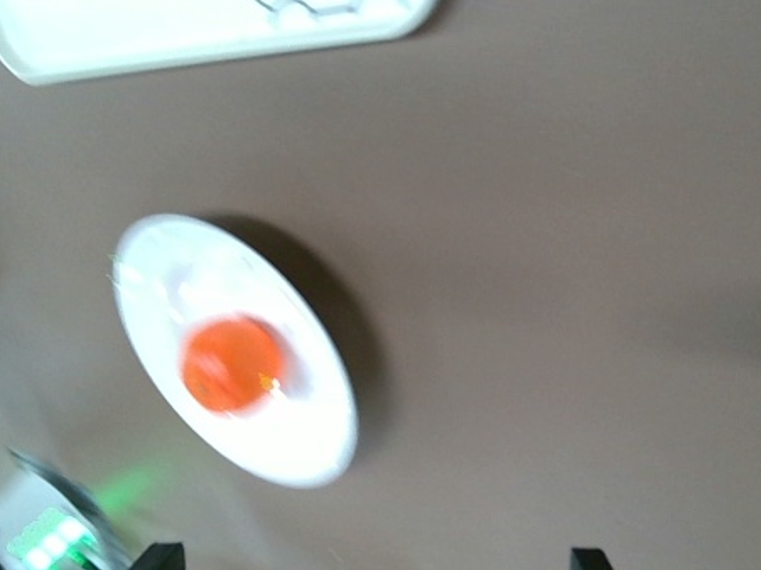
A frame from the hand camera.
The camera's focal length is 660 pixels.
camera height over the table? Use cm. 29.6 centimetres
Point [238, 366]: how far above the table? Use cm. 4.6 centimetres
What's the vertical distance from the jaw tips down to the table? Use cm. 21.1 centimetres
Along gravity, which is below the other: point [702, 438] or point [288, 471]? point [702, 438]
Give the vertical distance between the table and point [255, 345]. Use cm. 2.8 centimetres
